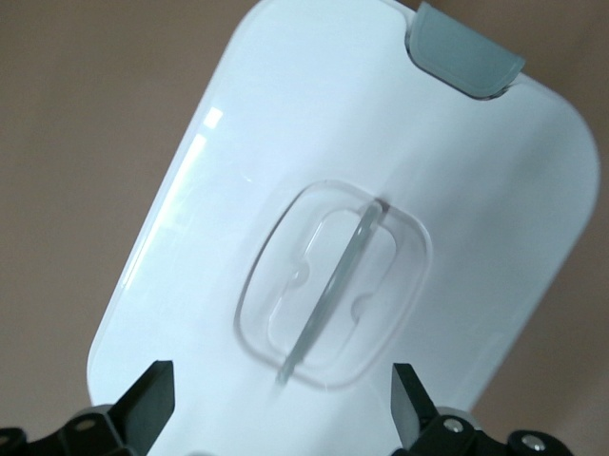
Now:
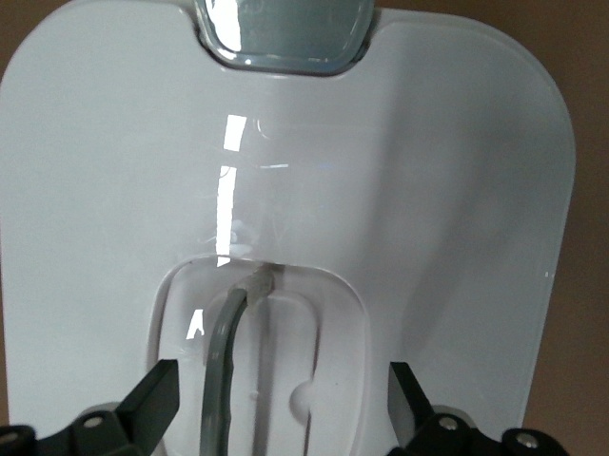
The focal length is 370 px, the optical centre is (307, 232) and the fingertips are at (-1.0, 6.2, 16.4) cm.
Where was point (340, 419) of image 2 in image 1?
[379, 328]
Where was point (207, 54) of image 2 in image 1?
[406, 52]
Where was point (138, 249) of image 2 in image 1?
[298, 156]
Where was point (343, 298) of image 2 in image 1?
[417, 244]
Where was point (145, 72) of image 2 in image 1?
[360, 45]
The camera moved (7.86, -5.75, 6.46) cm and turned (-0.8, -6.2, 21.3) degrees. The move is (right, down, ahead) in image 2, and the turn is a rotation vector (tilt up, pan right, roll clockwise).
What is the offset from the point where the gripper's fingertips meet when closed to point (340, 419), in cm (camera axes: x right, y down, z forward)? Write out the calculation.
Same point in image 1: (379, 328)
Lens distortion: small
Corrected for the turn = (379, 328) rotated by (0.8, 6.2, -21.3) degrees = (451, 285)
Shift in y = 285 - 419 = -134 px
Pixels from centre = 285 - 232 = 53 px
Depth = (focal length * move down - pixels from centre * move ahead) / shift = (370 * (-5.75) - 53 * 6.46) / (-134) = (-2127.5 - 342.38) / (-134) = -2469.88 / (-134) = 18.4 cm
Right of the camera = (x - centre x) * depth / focal length = (340 - 307) * 18.4 / 370 = 1.6 cm
Down from the camera = (y - centre y) * depth / focal length = (419 - 232) * 18.4 / 370 = 9.3 cm
Offset = (right, down, depth) - fingertips = (1.6, 9.3, 18.4) - (-1.0, 6.2, 16.4) = (2.6, 3.1, 2.0) cm
Is that point where the fingertips would close? no
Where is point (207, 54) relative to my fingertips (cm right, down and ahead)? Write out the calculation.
Same point in image 1: (406, 52)
Lens distortion: small
Corrected for the turn = (406, 52) rotated by (0.8, 6.2, -21.3) degrees = (373, 9)
Shift in x = 373 - 207 = 166 px
Pixels from centre = 373 - 307 = 66 px
Depth = (focal length * move right - pixels from centre * move ahead) / shift = (370 * 7.86 - 66 * 6.46) / 166 = (2908.2 - 426.36) / 166 = 2481.84 / 166 = 15.0 cm
Right of the camera = (x - centre x) * depth / focal length = (207 - 307) * 15.0 / 370 = -4.1 cm
Down from the camera = (y - centre y) * depth / focal length = (54 - 232) * 15.0 / 370 = -7.2 cm
Offset = (right, down, depth) - fingertips = (-4.1, -7.2, 15.0) - (-1.0, 6.2, 16.4) = (-3.1, -13.4, -1.4) cm
Is that point where the fingertips would close? no
